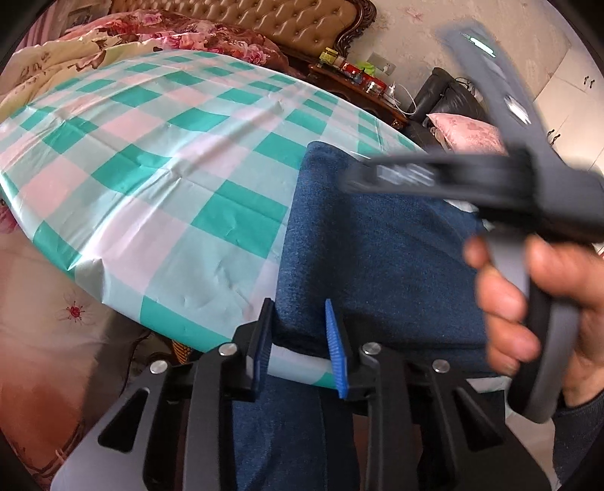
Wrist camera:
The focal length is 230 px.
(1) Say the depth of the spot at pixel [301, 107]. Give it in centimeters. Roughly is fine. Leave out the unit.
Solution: 34
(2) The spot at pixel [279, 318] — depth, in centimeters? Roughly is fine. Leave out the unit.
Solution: 11
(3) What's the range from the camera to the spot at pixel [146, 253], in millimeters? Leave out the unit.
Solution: 116
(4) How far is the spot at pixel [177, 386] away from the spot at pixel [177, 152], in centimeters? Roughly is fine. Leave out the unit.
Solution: 19
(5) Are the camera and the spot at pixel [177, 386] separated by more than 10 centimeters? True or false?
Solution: False.
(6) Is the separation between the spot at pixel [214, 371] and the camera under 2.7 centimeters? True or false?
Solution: False.
